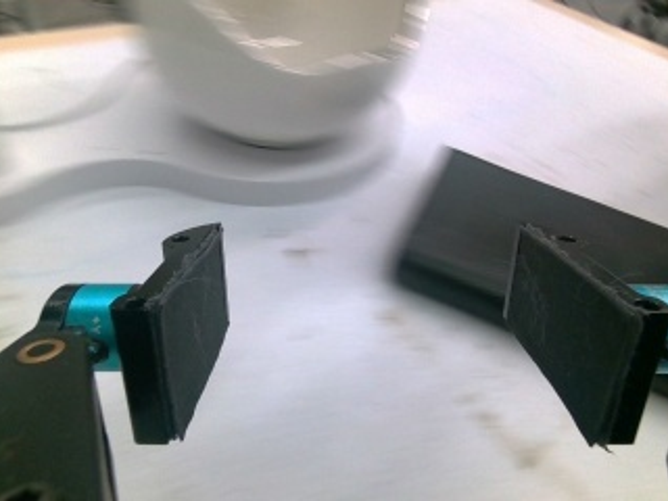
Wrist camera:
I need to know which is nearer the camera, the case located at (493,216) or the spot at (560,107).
case located at (493,216)
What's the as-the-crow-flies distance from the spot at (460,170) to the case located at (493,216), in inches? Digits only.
1.4
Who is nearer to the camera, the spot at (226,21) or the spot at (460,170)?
spot at (226,21)
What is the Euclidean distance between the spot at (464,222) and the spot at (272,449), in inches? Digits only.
5.2
